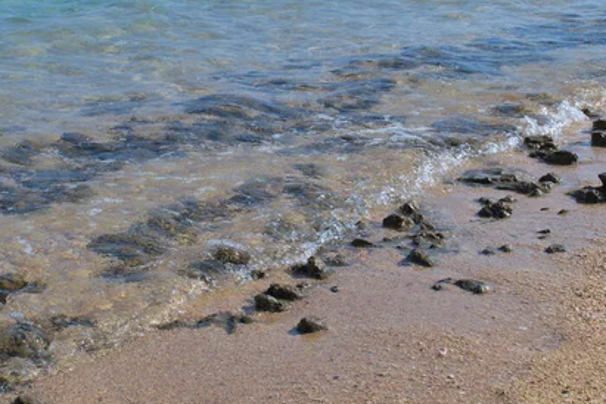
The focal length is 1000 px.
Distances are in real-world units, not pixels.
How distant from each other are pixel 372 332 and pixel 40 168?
130 inches

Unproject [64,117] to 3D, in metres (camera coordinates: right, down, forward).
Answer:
(-2.02, -0.72, 8.42)

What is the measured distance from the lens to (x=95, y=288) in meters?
5.45

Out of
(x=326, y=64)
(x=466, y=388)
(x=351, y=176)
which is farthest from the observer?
(x=326, y=64)

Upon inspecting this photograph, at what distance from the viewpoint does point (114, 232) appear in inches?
242

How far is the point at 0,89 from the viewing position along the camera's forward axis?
367 inches

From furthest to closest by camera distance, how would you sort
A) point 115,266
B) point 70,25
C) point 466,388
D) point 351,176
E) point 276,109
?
point 70,25 → point 276,109 → point 351,176 → point 115,266 → point 466,388

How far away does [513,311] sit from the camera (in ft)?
16.7

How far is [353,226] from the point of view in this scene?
6.36 m

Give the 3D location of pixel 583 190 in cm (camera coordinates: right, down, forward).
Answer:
(190, -8, 676)

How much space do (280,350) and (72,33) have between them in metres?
8.02

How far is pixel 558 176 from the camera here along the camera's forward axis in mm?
7206

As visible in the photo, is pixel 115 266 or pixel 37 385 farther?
pixel 115 266

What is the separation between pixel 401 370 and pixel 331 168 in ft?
9.70

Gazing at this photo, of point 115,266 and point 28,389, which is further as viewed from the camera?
point 115,266

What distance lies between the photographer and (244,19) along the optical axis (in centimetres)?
1284

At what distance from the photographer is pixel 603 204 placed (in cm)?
663

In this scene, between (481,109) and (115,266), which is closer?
(115,266)

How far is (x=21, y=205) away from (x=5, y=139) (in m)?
1.48

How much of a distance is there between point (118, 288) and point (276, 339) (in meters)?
1.05

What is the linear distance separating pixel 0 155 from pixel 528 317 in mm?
4256

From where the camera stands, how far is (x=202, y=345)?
488 centimetres

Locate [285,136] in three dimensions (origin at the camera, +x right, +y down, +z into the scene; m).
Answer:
(-0.14, -0.53, 8.01)
